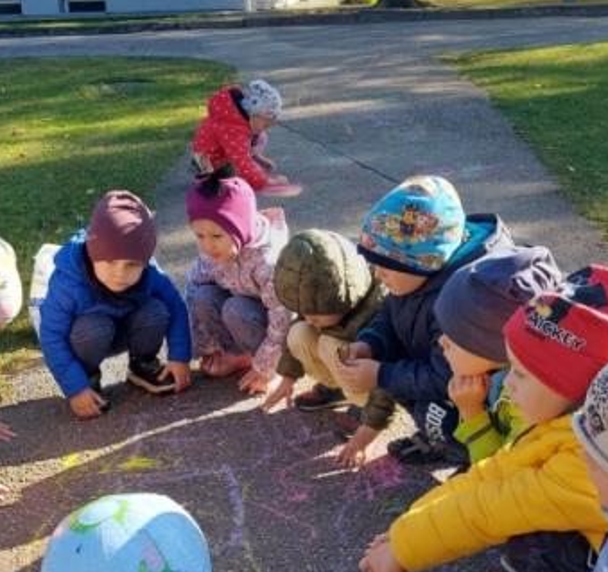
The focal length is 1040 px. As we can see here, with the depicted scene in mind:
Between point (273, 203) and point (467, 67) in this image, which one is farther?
point (467, 67)

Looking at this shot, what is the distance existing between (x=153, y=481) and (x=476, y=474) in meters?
1.33

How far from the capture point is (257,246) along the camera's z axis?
4174 millimetres

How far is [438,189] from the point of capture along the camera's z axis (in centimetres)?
331

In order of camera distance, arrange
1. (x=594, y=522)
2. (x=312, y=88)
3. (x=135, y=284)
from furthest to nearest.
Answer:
1. (x=312, y=88)
2. (x=135, y=284)
3. (x=594, y=522)

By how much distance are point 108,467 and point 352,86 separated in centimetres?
806

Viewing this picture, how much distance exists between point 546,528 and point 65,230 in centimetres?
416

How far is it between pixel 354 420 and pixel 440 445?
1.97ft

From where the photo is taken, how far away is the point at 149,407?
4.12m

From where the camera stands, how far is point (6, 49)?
1613 cm

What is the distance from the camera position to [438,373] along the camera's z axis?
327 centimetres

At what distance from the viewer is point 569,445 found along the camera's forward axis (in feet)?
7.94

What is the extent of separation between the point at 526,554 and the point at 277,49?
12.7 m

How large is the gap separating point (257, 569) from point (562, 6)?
57.0 feet

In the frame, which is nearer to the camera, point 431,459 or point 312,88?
point 431,459

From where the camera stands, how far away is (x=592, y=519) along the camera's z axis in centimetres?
241

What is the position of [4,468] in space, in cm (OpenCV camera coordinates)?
(-107, 65, 367)

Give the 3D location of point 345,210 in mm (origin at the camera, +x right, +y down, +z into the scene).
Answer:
(255, -467, 6519)

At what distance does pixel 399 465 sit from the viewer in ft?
11.8

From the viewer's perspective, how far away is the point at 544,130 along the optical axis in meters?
8.25

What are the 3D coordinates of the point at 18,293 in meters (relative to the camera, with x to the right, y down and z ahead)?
(-0.96, 0.02, 3.47)

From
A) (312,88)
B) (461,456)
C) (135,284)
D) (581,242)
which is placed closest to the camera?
(461,456)

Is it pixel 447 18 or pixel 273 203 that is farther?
pixel 447 18
